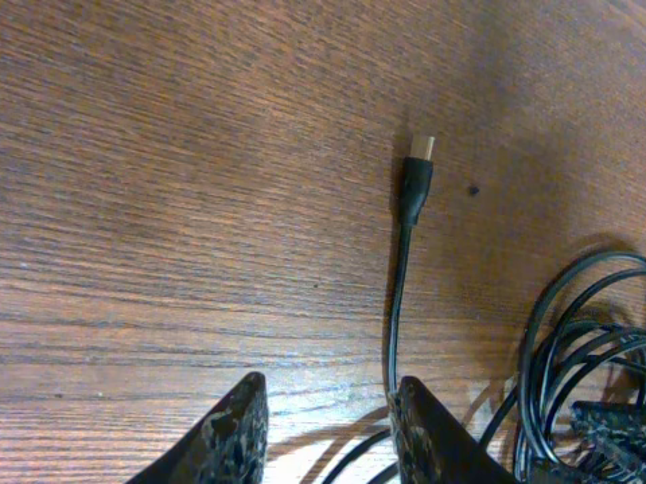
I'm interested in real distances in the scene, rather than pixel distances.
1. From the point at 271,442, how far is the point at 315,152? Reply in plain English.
Taking depth into account, the point at 271,442 and the point at 315,152 are 95 millimetres apart.
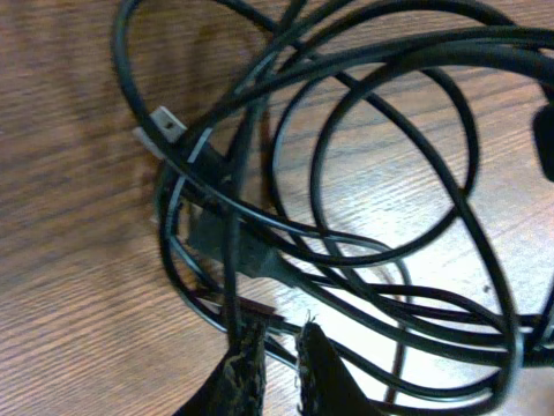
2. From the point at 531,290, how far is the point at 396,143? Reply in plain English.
Taking depth into account, the point at 531,290 and the point at 396,143 are 149 millimetres apart.
